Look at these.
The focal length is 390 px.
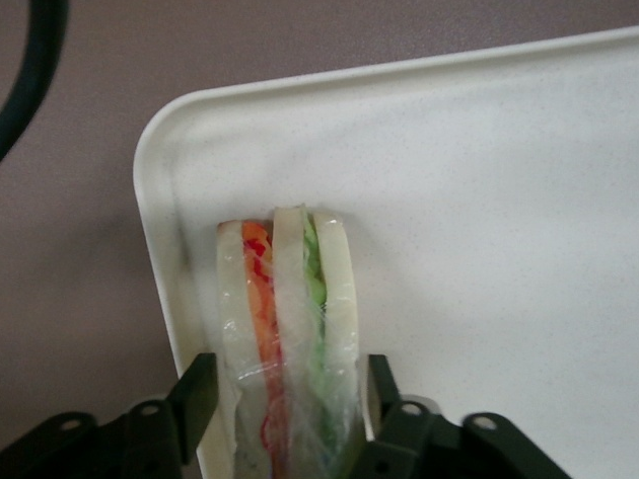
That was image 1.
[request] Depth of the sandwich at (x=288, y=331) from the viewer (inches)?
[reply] 5.2
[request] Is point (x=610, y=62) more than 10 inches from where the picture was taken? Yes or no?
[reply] No.
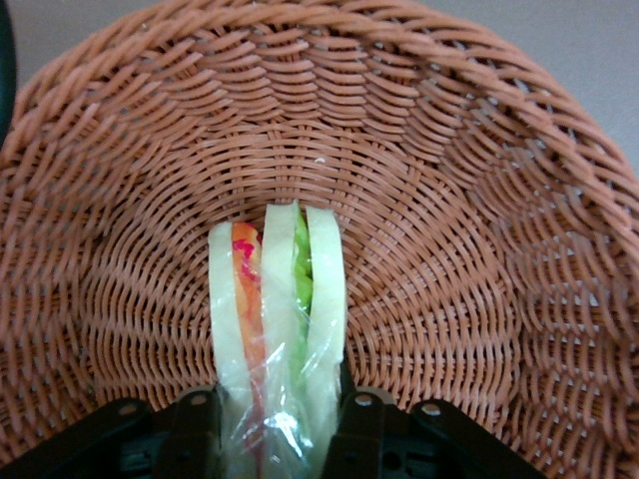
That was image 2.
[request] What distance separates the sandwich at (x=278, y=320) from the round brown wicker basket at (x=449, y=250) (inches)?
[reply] 3.4
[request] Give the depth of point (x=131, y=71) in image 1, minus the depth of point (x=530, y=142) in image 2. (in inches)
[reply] 1.1
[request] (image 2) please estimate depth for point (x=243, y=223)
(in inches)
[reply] 5.8
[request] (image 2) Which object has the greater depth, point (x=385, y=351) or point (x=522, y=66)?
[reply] point (x=385, y=351)
